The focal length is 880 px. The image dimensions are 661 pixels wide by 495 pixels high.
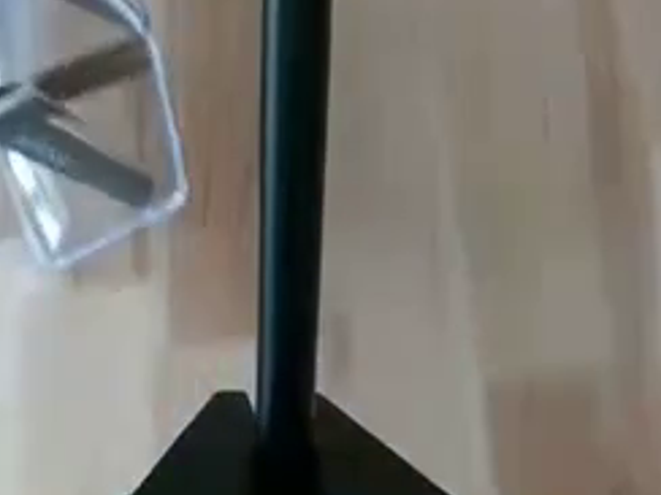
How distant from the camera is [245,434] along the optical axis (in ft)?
0.30

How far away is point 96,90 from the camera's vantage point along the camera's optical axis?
273 millimetres

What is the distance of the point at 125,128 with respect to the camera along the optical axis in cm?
26.5

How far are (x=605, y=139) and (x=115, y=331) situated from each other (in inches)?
5.44

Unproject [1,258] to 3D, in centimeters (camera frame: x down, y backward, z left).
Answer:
(0.3, -26.8, 10.5)

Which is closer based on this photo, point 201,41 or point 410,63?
point 410,63

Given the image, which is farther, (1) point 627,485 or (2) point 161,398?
(2) point 161,398

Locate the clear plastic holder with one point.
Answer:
(39, 96)

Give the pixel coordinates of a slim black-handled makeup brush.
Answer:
(283, 201)

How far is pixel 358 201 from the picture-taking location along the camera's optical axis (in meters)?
0.23

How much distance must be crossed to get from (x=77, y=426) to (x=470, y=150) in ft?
0.43

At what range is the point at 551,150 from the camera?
0.22 meters

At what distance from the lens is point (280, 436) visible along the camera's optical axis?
8.9cm

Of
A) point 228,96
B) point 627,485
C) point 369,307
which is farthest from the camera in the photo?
point 228,96

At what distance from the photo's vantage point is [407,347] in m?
0.22

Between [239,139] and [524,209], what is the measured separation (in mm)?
81

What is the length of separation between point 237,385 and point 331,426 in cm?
14.0

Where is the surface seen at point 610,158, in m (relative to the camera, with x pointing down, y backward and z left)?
(-0.021, -0.217, -0.064)

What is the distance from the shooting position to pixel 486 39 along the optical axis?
236mm
